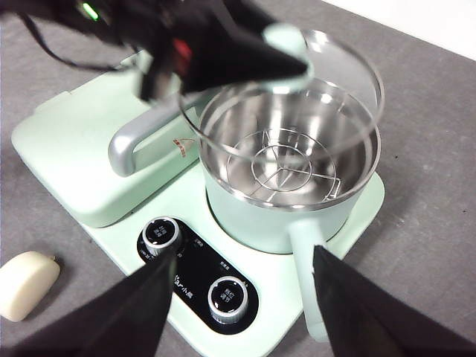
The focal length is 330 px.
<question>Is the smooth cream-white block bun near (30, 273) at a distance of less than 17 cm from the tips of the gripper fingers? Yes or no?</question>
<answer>no</answer>
